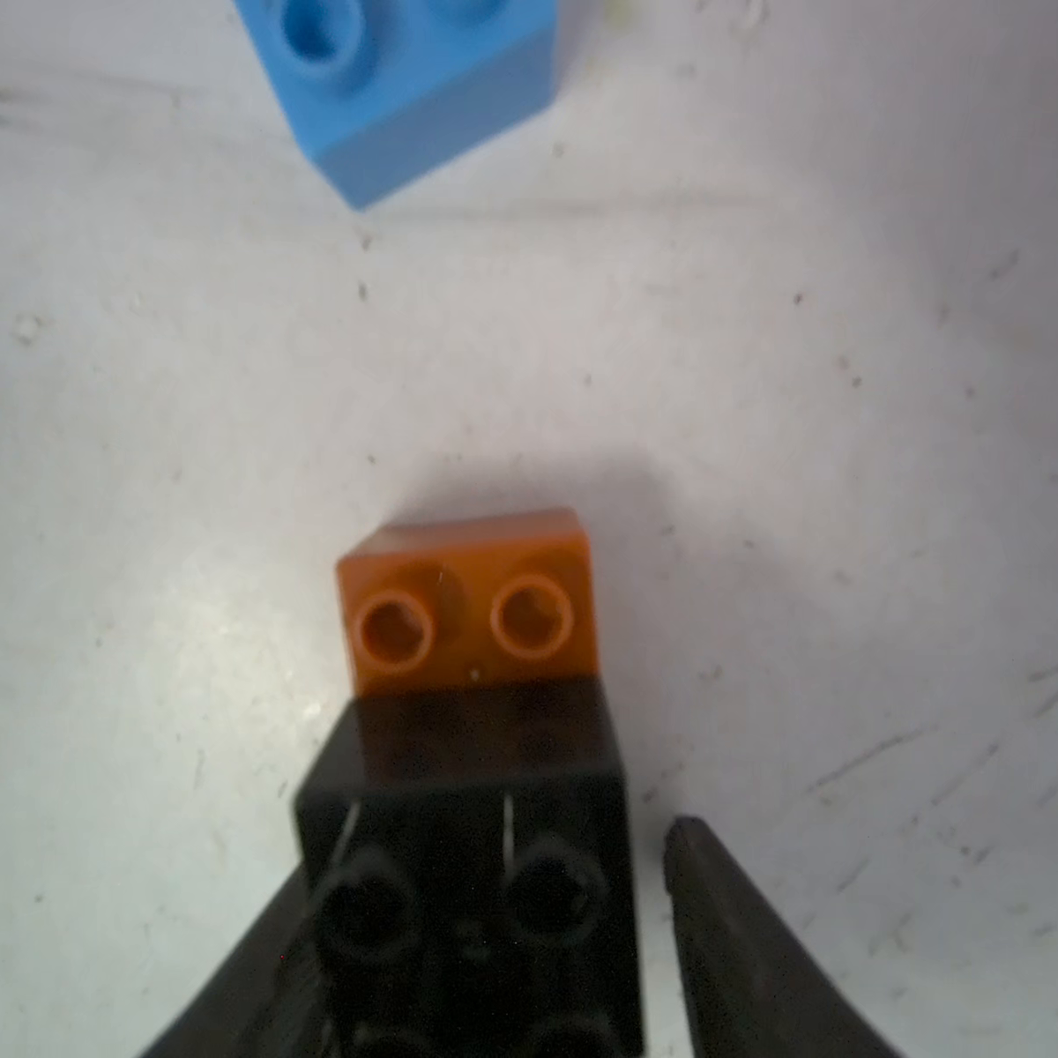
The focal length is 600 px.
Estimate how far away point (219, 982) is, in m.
0.065
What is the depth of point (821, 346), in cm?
8.7
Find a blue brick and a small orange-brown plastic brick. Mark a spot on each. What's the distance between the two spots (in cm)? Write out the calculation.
Blue brick: at (399, 78), depth ≈ 6.4 cm
Small orange-brown plastic brick: at (464, 600), depth ≈ 7.1 cm
Offset across the image ≈ 5.4 cm
Depth offset = 7.1 - 6.4 = 0.7 cm
Straight-line distance = √(offset across the image² + depth offset²) = √(5.4² + 0.7²) = 5.4 cm
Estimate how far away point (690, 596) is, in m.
0.093
